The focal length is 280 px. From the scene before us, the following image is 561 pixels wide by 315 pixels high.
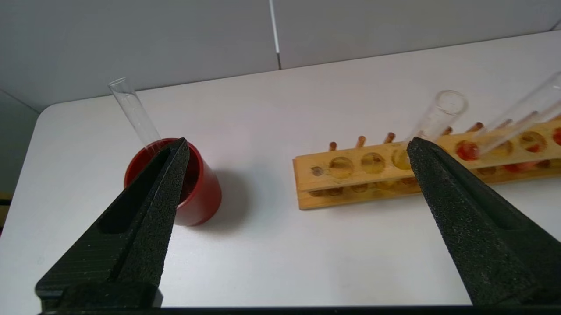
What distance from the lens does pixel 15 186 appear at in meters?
0.777

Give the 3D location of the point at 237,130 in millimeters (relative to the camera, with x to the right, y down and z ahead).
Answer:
(-57, -35, 405)

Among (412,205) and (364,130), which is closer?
(412,205)

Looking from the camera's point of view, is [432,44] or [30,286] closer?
[30,286]

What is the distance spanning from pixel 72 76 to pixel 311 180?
0.384 meters

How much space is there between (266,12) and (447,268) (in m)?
0.360

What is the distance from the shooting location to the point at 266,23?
1.173 ft

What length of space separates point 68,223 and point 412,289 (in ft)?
1.411

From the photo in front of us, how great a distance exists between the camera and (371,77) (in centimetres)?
41.8

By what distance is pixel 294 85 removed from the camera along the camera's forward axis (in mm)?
426

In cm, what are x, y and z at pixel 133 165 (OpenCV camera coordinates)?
(-15.0, 1.1, 29.2)

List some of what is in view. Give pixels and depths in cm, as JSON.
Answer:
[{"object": "red cup", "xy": [199, 187], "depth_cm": 27.8}]

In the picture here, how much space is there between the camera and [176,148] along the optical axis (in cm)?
10.9

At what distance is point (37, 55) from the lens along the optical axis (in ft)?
1.208

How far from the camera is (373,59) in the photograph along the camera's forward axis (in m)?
0.431

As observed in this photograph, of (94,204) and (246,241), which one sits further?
(94,204)

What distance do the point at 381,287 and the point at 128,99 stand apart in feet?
1.052

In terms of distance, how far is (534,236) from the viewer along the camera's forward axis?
0.072 metres
